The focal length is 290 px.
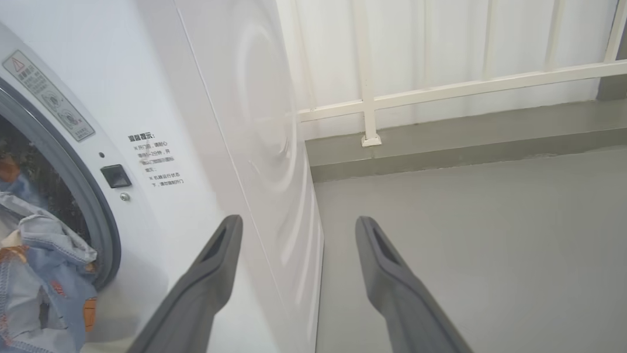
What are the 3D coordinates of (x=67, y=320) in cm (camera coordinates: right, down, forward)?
(-24.9, 14.6, 26.4)

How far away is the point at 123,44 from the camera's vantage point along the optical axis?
0.540ft

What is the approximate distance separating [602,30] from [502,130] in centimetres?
37.4

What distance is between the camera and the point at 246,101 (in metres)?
0.304

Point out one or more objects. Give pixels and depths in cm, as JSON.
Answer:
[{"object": "white railing", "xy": [442, 87], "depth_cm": 96.7}]

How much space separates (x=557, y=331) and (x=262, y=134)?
56.6 cm

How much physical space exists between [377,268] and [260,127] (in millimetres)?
290

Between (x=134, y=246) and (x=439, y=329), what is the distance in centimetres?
30.7

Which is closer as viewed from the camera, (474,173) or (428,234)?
(428,234)

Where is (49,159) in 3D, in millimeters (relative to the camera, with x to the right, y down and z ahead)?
(-232, -15, 230)

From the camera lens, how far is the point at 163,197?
0.728 feet

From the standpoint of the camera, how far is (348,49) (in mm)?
933

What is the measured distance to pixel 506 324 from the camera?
0.507m

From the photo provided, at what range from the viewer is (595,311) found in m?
0.495

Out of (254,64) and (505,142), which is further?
(505,142)

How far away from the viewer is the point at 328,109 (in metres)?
0.991

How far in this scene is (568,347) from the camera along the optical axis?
1.495 feet
